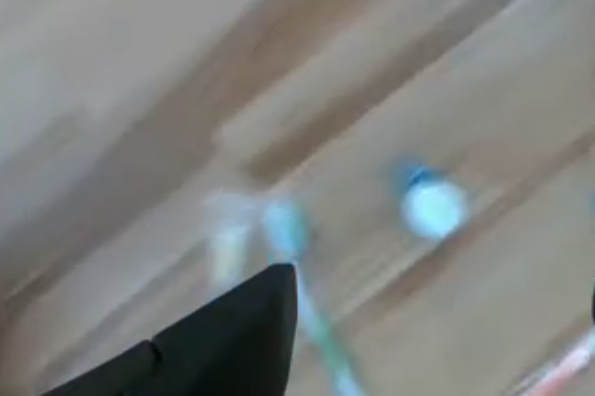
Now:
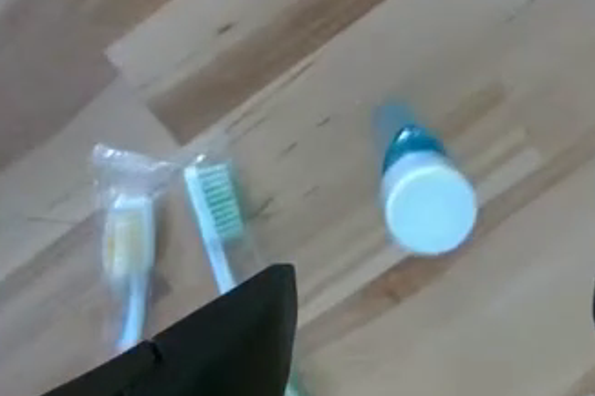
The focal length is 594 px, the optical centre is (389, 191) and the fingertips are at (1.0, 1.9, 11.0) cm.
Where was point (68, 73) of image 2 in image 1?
[188, 149]
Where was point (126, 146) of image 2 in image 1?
[227, 194]
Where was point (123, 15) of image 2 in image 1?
[230, 106]
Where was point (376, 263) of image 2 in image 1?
[398, 266]
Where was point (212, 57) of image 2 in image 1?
[286, 132]
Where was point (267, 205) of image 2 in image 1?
[321, 229]
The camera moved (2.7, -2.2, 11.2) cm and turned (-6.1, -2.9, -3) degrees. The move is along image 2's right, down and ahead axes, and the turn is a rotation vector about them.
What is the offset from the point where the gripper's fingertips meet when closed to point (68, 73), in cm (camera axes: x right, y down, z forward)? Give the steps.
Same point in image 1: (188, 149)
Lens distortion: small
Without the rotation = (188, 149) rotated by (6.1, 2.9, 3) degrees = (223, 76)
Parallax in x = 223 - 68 = 155 px
Pixels from centre = 223 - 389 = -166 px
Depth = (focal length * move right - pixels from centre * move ahead) / parallax = (594 * 2.7 - (-166) * 11.2) / 155 = (1603.8 - (-1859.2)) / 155 = 3463 / 155 = 22.3 cm
Right of the camera ≈ -12.2 cm
Down from the camera ≈ -4.5 cm
From the fingertips = (right, down, depth) - fingertips = (-12.2, -4.5, 22.3) - (1.0, 1.9, 11.0) = (-13.2, -6.4, 11.3) cm
Between the fingers? no
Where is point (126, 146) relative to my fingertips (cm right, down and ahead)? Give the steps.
Same point in image 1: (227, 194)
Lens distortion: small
Without the rotation = (227, 194) rotated by (6.1, 2.9, 3) degrees = (260, 123)
Parallax in x = 260 - 126 = 134 px
Pixels from centre = 260 - 389 = -129 px
Depth = (focal length * move right - pixels from centre * move ahead) / parallax = (594 * 2.7 - (-129) * 11.2) / 134 = (1603.8 - (-1444.8)) / 134 = 3048.6 / 134 = 22.8 cm
Right of the camera = (x - centre x) * depth / focal length = (126 - 389) * 22.8 / 594 = -10.1 cm
Down from the camera = (y - centre y) * depth / focal length = (146 - 191) * 22.8 / 594 = -1.7 cm
From the fingertips = (right, down, depth) - fingertips = (-10.1, -1.7, 22.8) - (1.0, 1.9, 11.0) = (-11.1, -3.6, 11.8) cm
Between the fingers? no
